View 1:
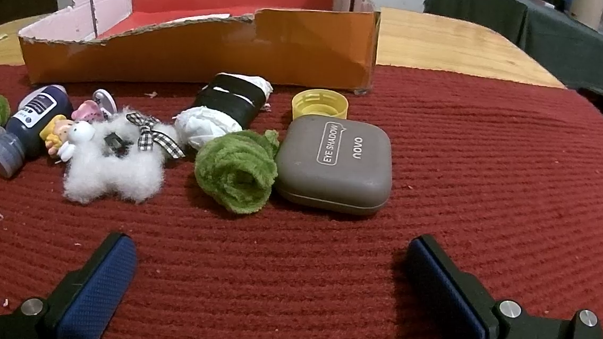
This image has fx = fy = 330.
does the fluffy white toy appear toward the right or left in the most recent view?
left
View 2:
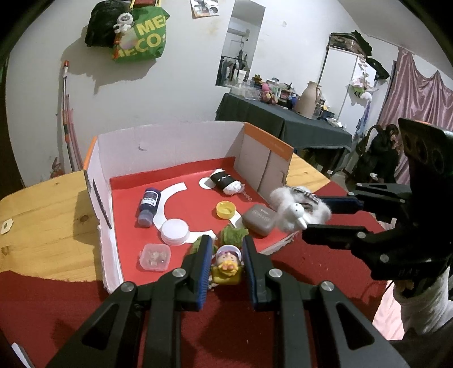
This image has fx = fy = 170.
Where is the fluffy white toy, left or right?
right
